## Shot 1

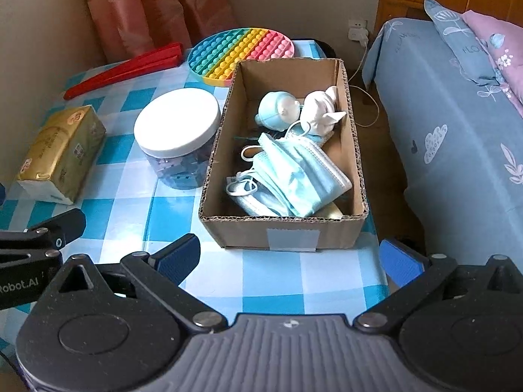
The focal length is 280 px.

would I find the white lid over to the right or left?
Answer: left
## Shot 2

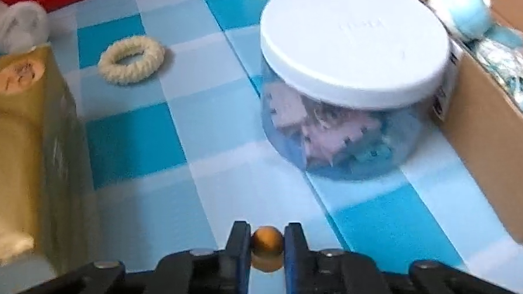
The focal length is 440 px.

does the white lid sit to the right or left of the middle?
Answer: right
